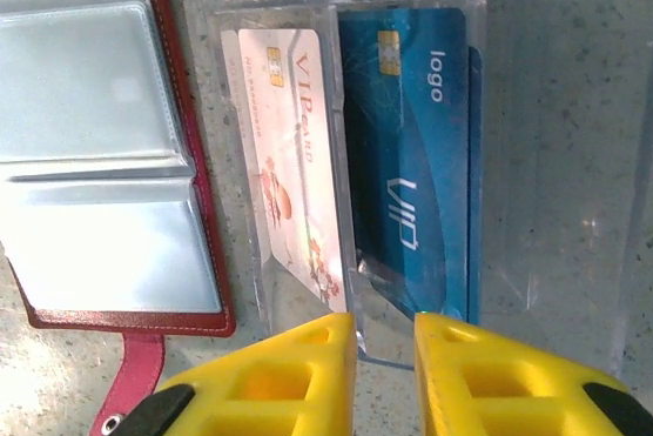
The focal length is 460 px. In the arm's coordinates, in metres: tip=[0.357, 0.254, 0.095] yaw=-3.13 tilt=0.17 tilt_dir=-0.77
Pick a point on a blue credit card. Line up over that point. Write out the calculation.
Blue credit card: pixel (411, 160)
Going straight down, the gripper lands at: (400, 243)
Error right in the image ≈ 0.002 m
Error up in the image ≈ 0.025 m
Image right, in the arm's axes = (cos(yaw), sin(yaw)) = (cos(-3.13), sin(-3.13)) = (-1.000, -0.012)
Image up, in the arm's axes = (-sin(yaw), cos(yaw)) = (0.012, -1.000)
Move = error right * image right + error up * image up = 0.002 * (-1.000, -0.012) + 0.025 * (0.012, -1.000) = (-0.002, -0.025) m
Target = tip + move = (0.357, 0.254) + (-0.002, -0.025) = (0.355, 0.229) m
Length of the move = sqrt((-0.002)^2 + (-0.025)^2) = 0.025 m
Lined up already (within 0.02 m)? 0.025 >= 0.02, so no
